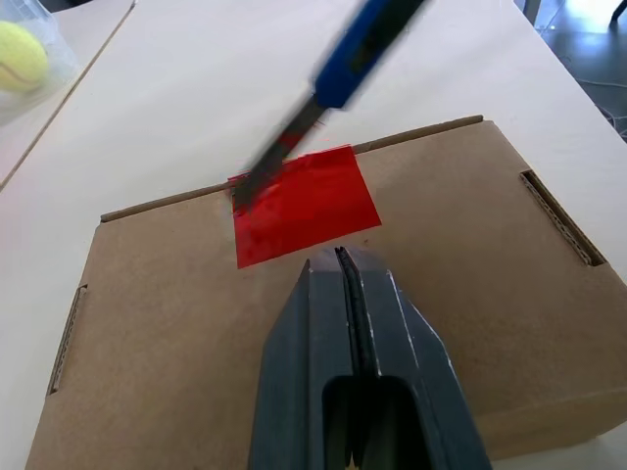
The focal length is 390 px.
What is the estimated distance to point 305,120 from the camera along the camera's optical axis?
11.8cm

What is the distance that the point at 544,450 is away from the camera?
11.3 cm

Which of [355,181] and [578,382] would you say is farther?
[355,181]

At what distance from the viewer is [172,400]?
9.3cm

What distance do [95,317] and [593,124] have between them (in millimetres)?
255

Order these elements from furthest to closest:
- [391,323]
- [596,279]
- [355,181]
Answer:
[355,181] > [596,279] > [391,323]

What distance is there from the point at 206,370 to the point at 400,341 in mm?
55

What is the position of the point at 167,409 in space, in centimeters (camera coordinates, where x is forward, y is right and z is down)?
(9.2, -3.4, 4.2)

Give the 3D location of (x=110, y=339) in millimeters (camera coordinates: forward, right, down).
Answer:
(108, -56, 29)

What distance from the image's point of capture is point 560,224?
0.10 metres

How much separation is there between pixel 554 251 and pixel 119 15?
604 millimetres

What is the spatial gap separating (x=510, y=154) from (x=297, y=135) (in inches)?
2.69

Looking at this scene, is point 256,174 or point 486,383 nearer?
point 486,383

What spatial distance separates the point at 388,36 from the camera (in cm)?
9.7

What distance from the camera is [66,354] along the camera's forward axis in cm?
10.8

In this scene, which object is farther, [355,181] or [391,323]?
[355,181]

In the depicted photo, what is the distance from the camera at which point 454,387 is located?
5.8 cm

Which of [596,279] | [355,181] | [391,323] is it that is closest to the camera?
[391,323]

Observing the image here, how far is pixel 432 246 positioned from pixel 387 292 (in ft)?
0.14

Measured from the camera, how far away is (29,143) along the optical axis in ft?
1.14

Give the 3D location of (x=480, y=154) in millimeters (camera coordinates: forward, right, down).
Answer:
(125, 55, -27)

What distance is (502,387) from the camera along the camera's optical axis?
0.08m

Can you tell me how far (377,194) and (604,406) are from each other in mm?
77
